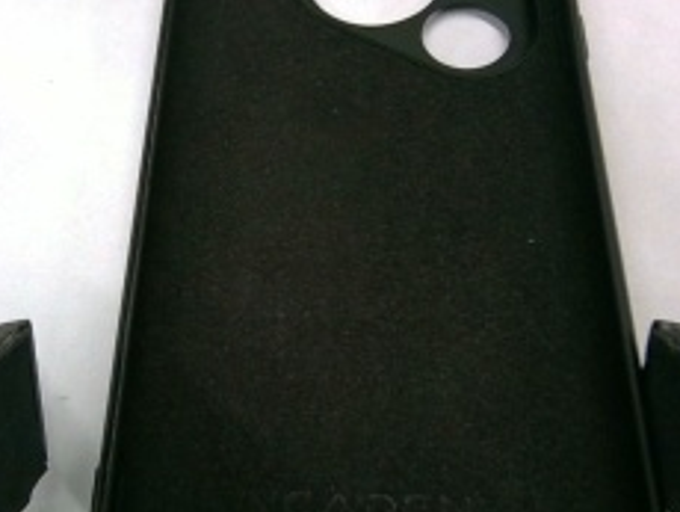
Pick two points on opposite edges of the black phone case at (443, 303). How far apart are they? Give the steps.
Real span ~ 8.4 cm
Edge pixels: (125, 303), (622, 303)
Apparent span = 622 - 125 = 497 px
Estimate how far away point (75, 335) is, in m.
0.114
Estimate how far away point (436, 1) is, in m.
0.134
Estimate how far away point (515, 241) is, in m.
0.112
